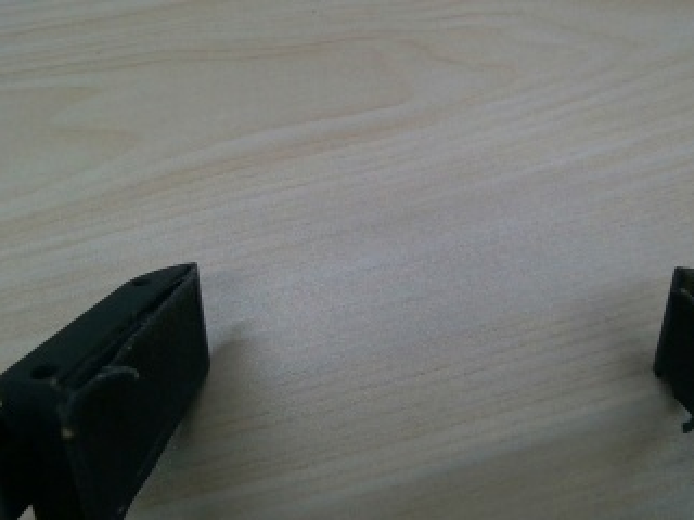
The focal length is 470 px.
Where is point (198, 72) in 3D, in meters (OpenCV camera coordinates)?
(-0.043, -0.054, 0.140)

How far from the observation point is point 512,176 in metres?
0.115

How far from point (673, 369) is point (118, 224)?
0.126 m

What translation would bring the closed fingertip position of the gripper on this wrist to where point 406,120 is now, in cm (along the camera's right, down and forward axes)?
(-0.3, -4.5, 1.4)

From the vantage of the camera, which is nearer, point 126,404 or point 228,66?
point 126,404

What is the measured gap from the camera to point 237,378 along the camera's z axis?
0.100m

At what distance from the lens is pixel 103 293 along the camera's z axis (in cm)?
11.1

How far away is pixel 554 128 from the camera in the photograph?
0.120 m

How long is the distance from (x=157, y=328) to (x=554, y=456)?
7.4cm

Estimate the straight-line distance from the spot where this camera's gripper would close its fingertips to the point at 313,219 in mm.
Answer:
33

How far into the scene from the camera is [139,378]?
71mm

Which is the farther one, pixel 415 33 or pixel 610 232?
pixel 415 33

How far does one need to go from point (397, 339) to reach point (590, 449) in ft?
0.141

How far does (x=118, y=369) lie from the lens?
0.216 feet

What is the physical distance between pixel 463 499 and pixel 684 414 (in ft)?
0.156

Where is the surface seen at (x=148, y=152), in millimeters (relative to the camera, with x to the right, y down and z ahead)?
(-52, -28, 128)

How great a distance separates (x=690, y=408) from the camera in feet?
0.255

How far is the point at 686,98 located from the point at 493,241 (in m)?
0.073

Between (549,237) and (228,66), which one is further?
(228,66)

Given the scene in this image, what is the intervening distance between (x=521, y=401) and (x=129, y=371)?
70 mm

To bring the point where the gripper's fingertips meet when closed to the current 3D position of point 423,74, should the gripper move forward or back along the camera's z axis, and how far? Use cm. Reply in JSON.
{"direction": "forward", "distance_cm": 2.0}

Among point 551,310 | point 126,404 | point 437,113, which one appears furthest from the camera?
point 437,113

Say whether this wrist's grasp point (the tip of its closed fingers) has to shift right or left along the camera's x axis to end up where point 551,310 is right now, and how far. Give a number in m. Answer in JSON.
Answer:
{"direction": "right", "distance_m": 0.025}

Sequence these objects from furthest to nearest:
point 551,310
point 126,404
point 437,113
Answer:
point 437,113
point 551,310
point 126,404

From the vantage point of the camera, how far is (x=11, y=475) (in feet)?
0.194

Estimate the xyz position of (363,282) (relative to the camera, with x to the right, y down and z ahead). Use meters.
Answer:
(0.004, 0.005, 0.106)

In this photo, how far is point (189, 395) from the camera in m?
0.087
